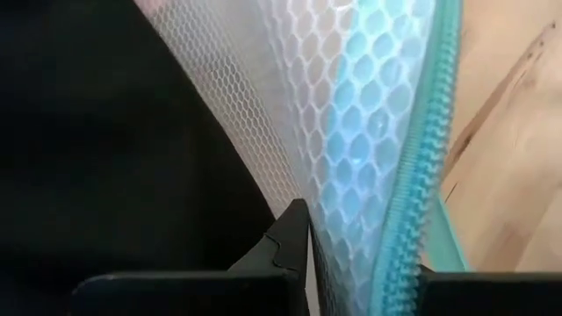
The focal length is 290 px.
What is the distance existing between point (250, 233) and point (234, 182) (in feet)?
0.084

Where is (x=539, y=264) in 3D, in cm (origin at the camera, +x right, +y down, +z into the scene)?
(20.0, 8.1, 21.9)

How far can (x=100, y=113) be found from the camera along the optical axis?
116mm

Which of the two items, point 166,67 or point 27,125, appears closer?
point 27,125

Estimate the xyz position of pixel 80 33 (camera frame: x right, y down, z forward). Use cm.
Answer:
(-8.2, -5.1, 11.4)

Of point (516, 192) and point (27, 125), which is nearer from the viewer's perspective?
point (27, 125)

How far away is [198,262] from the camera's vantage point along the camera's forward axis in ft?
0.415

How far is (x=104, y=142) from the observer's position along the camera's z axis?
0.381ft

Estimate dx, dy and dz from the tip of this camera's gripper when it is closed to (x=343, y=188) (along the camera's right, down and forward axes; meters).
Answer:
(0.004, -0.013, -0.045)

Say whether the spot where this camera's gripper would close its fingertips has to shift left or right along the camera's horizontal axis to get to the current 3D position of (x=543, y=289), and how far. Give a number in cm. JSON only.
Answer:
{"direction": "right", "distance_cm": 2.2}

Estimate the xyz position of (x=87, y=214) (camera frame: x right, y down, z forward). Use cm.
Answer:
(-7.8, 2.1, 11.2)

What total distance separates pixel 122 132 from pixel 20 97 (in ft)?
0.115

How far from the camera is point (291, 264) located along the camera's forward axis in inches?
2.30

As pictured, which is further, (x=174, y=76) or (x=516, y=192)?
(x=516, y=192)

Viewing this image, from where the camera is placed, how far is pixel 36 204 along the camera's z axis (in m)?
0.106

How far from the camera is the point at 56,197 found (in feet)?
0.355

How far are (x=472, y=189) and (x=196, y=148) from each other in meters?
0.195

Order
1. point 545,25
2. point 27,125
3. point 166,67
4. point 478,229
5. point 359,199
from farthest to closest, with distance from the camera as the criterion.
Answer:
point 545,25
point 478,229
point 166,67
point 27,125
point 359,199

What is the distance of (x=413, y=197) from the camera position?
0.184ft

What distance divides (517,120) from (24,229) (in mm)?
316

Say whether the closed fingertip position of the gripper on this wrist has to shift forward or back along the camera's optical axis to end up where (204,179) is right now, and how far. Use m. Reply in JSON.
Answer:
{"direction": "forward", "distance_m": 0.022}

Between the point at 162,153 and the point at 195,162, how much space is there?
0.015 m

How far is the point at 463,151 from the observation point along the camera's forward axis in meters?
0.206

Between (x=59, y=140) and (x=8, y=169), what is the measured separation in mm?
19

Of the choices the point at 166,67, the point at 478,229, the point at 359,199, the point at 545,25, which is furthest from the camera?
the point at 545,25

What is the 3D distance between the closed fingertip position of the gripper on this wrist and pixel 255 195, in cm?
3.5

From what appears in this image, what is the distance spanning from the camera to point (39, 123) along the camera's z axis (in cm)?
10.7
